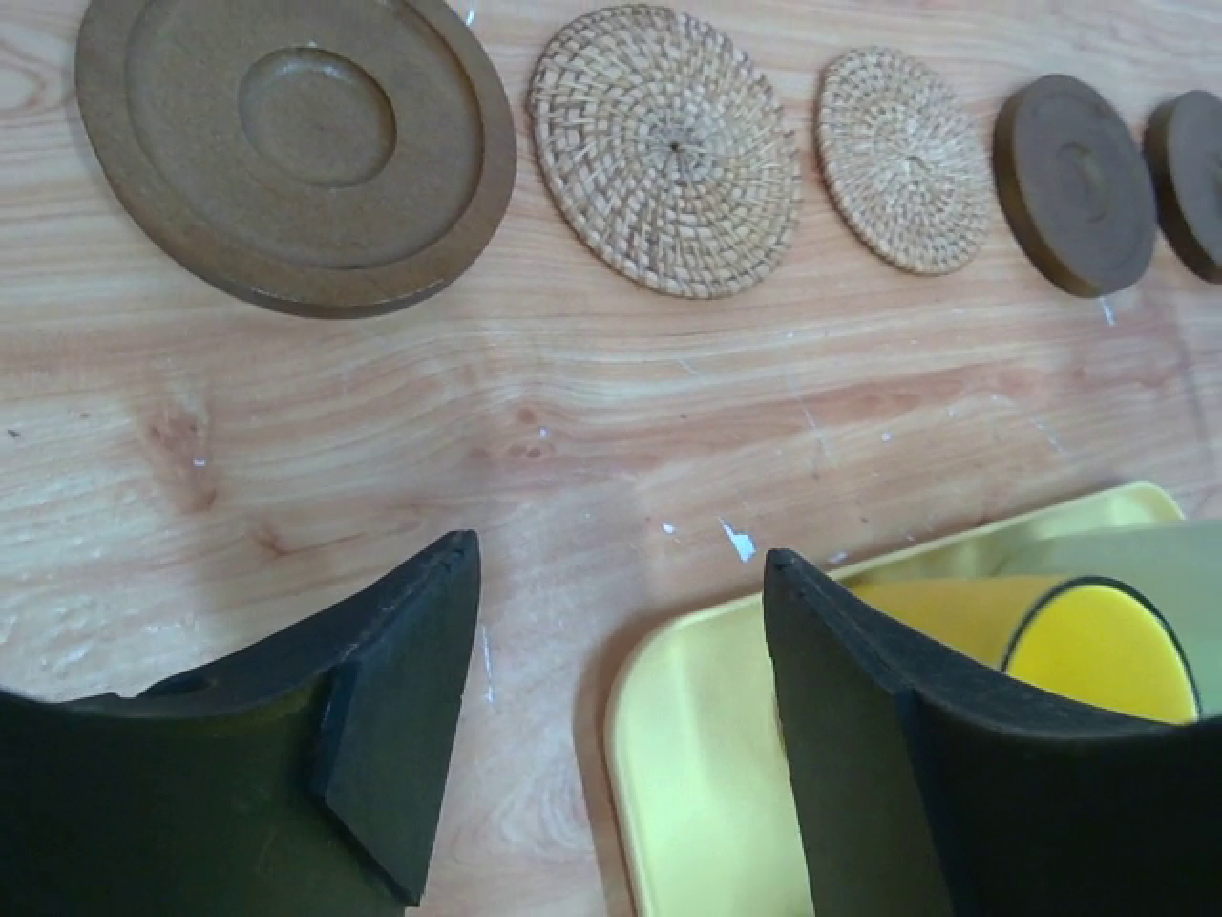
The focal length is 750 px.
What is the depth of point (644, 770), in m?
0.221
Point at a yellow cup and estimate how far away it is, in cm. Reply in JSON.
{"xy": [1083, 639], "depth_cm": 21.1}
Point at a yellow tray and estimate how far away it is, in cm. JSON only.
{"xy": [697, 765], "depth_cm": 23.0}
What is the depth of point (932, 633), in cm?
20.0
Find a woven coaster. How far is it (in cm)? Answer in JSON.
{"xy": [669, 157], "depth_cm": 25.5}
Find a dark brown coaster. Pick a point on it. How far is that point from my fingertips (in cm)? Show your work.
Where the fingertips would meet: pixel (619, 558), depth ≈ 14.9 cm
Dark brown coaster: pixel (1075, 190), depth ≈ 35.4 cm
Ahead = object depth - fingertip depth = 35.4 - 14.9 = 20.5 cm
Right of the fingertips ≈ 21.9 cm
Down from the fingertips ≈ -15.1 cm
Total distance = sqrt(ahead^2 + right^2 + down^2) = sqrt(20.5^2 + 21.9^2 + (-15.1)^2) = 33.6 cm
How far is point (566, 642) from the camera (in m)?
0.220
